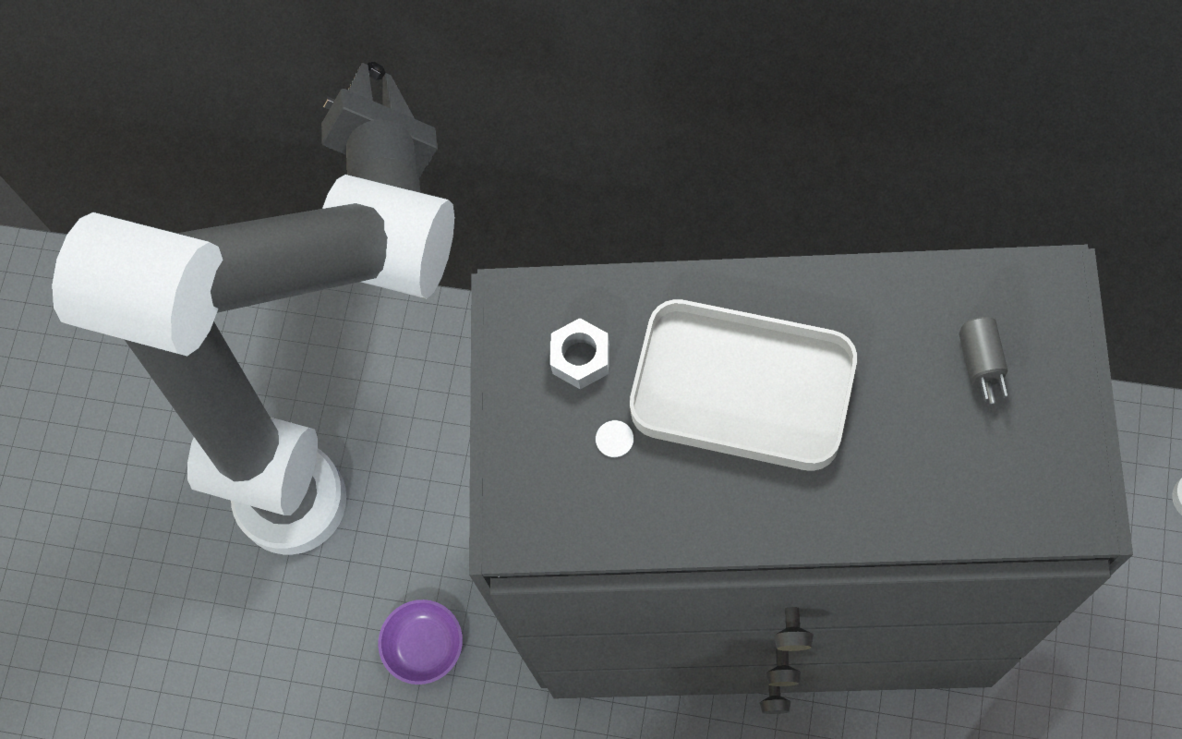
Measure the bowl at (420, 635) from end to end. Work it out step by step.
Physical span ~ 8.0 cm
Opposite edges: (420, 599), (420, 684)
Apparent span = 684 - 599 = 85 px
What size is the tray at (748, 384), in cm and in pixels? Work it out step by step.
Physical span ~ 14.4 cm
Opposite edges: (639, 361), (847, 406)
Apparent span = sqrt((847 - 639)**2 + (406 - 361)**2) = 213 px
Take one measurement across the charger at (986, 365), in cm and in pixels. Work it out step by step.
Physical span ~ 5.9 cm
Opposite edges: (975, 318), (995, 403)
Apparent span = sqrt((995 - 975)**2 + (403 - 318)**2) = 87 px
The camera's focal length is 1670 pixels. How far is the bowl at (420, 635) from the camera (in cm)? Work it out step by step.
Distance = focal length * physical span / apparent span = 1670 * 8.0 / 85 = 157.2 cm
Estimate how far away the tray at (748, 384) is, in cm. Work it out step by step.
Distance = focal length * physical span / apparent span = 1670 * 14.4 / 213 = 112.9 cm
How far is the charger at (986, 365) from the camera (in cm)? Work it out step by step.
Distance = focal length * physical span / apparent span = 1670 * 5.9 / 87 = 113.3 cm
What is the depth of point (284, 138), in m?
2.03
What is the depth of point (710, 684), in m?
1.50
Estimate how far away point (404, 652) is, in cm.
160.0
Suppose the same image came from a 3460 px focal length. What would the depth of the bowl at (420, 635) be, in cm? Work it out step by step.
Distance = focal length * physical span / apparent span = 3460 * 8.0 / 85 = 325.6 cm
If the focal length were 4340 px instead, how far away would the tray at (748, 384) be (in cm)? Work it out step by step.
Distance = focal length * physical span / apparent span = 4340 * 14.4 / 213 = 293.4 cm
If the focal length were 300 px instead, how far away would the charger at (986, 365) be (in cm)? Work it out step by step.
Distance = focal length * physical span / apparent span = 300 * 5.9 / 87 = 20.3 cm
